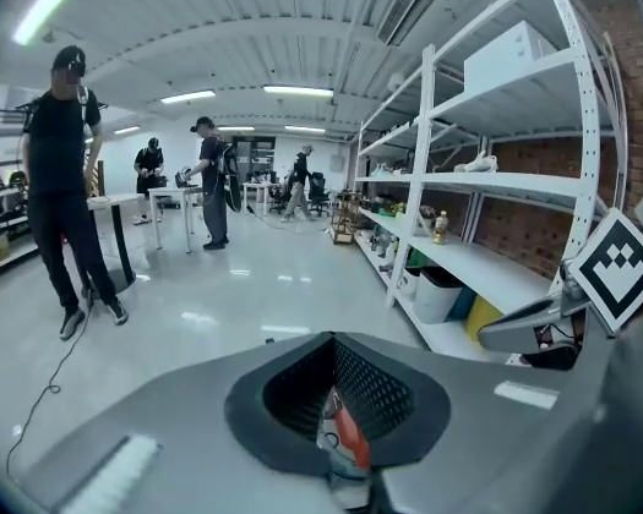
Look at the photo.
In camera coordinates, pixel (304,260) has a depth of 6.9 feet.
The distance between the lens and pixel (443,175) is 2.6 feet.
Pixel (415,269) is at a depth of 3.9 feet.
